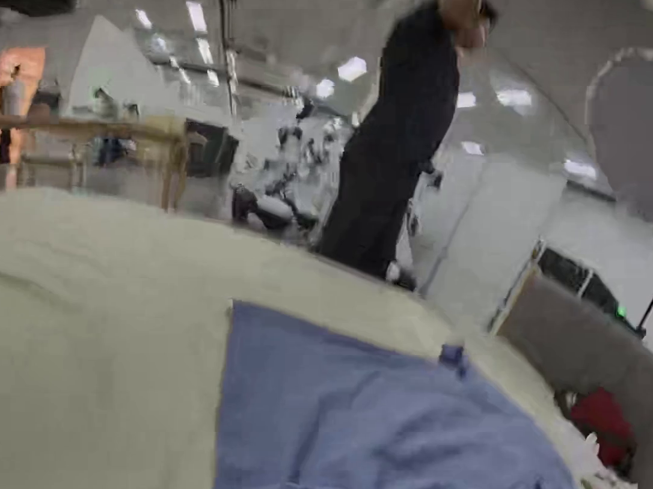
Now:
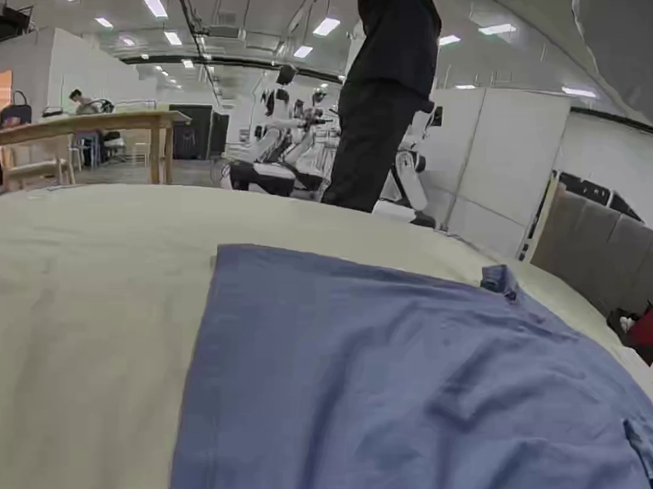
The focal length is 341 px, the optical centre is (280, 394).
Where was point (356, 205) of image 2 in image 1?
[346, 258]
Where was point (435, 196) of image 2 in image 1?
[421, 256]
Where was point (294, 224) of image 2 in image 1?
[296, 284]
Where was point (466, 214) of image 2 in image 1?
[447, 276]
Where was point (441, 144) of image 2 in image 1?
[436, 206]
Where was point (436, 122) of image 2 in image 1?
[435, 184]
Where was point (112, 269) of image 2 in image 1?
[145, 307]
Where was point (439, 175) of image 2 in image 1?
[428, 237]
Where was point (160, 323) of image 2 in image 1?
[188, 365]
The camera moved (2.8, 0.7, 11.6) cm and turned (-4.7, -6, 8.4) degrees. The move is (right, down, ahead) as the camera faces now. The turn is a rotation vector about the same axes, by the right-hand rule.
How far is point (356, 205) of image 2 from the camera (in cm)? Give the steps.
Same point in image 1: (346, 258)
Lens distortion: too large to triangulate
Estimated depth ≈ 109.3 cm
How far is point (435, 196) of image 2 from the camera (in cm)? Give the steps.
Same point in image 1: (421, 256)
Lens distortion: too large to triangulate
Estimated depth ≈ 303.9 cm
